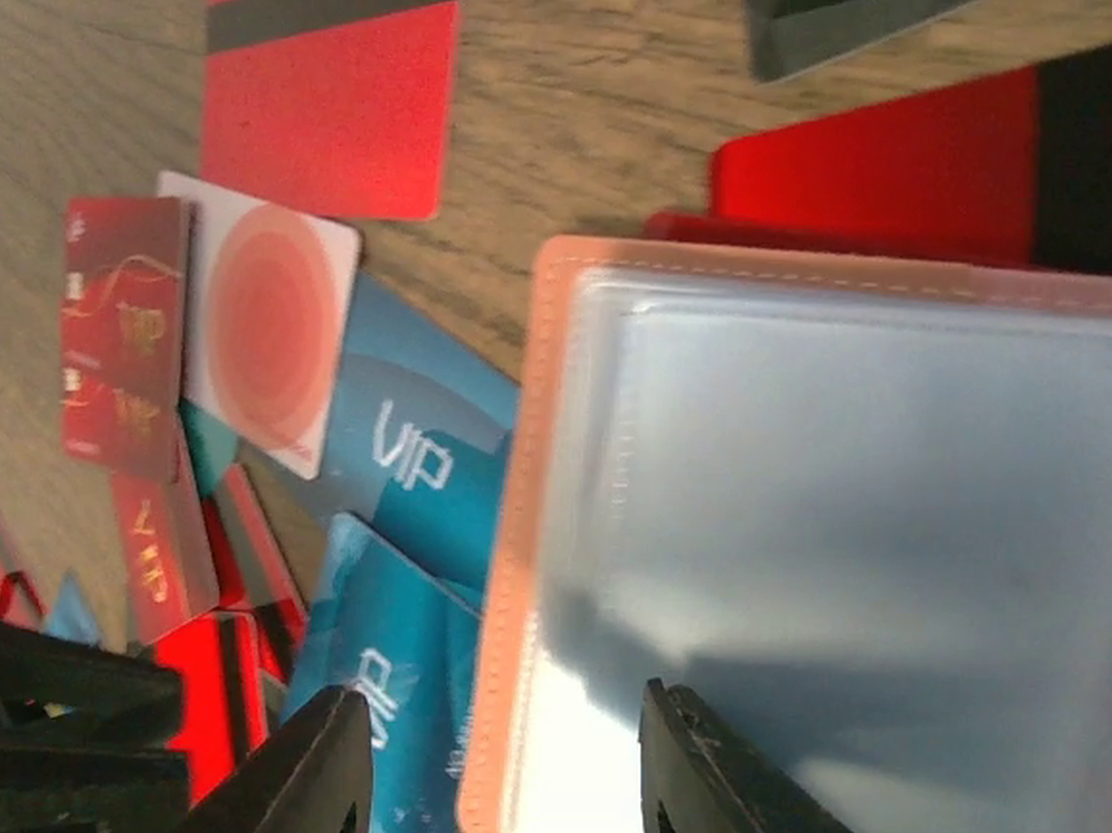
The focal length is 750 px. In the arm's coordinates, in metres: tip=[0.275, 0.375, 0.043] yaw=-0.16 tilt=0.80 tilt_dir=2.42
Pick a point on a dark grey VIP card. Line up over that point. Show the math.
Dark grey VIP card: pixel (797, 35)
Where the gripper would land: (583, 694)
Error right in the picture ≈ 0.026 m
Error up in the picture ≈ 0.087 m
Picture right, in the arm's axes = (cos(yaw), sin(yaw)) = (cos(-0.16), sin(-0.16)) = (0.987, -0.159)
Picture up, in the arm's axes = (-sin(yaw), cos(yaw)) = (0.159, 0.987)
Move = error right * picture right + error up * picture up = 0.026 * (0.987, -0.159) + 0.087 * (0.159, 0.987) = (0.039, 0.082) m
New position = tip + move = (0.275, 0.375) + (0.039, 0.082) = (0.314, 0.457) m
Length of the move = sqrt(0.039^2 + 0.082^2) = 0.091 m
Lined up before moving (within 0.02 m)? 0.091 >= 0.02, so no
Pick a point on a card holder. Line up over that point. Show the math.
Card holder: pixel (807, 489)
Where the gripper would land: (583, 694)
Error right in the picture ≈ 0.029 m
Error up in the picture ≈ 0.031 m
Picture right, in the arm's axes = (cos(yaw), sin(yaw)) = (cos(-0.16), sin(-0.16)) = (0.987, -0.159)
Picture up, in the arm's axes = (-sin(yaw), cos(yaw)) = (0.159, 0.987)
Move = error right * picture right + error up * picture up = 0.029 * (0.987, -0.159) + 0.031 * (0.159, 0.987) = (0.034, 0.026) m
New position = tip + move = (0.275, 0.375) + (0.034, 0.026) = (0.309, 0.401) m
Length of the move = sqrt(0.034^2 + 0.026^2) = 0.043 m
Lined up before moving (within 0.02 m)? 0.043 >= 0.02, so no
